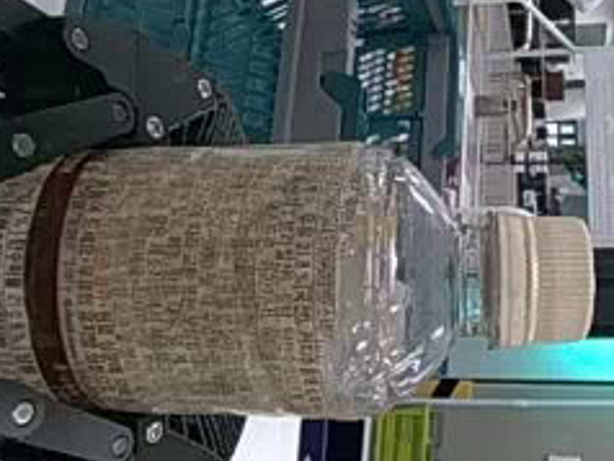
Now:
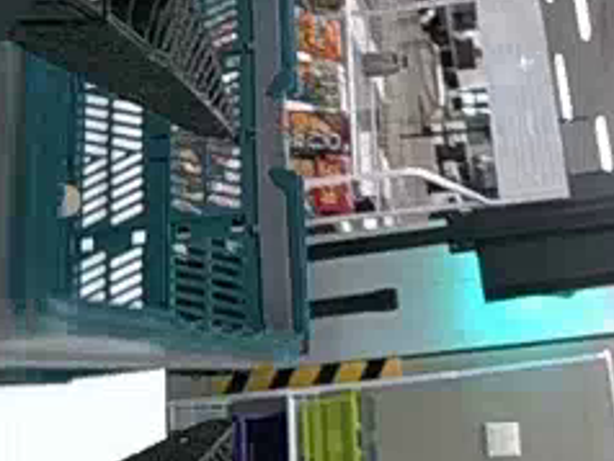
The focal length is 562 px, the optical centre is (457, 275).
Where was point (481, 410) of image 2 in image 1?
[546, 442]
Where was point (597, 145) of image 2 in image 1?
out of view
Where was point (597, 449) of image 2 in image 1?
out of view
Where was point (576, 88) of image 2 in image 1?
out of view
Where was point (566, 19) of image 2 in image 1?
out of view
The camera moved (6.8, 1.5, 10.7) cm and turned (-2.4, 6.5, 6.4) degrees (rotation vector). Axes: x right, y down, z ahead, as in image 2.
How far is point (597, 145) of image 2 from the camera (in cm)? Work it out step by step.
Match in image 1: out of view, so can't triangulate
Depth ≈ 678.2 cm
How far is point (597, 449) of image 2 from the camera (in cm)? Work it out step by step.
Match in image 1: out of view, so can't triangulate
Depth ≈ 209.6 cm
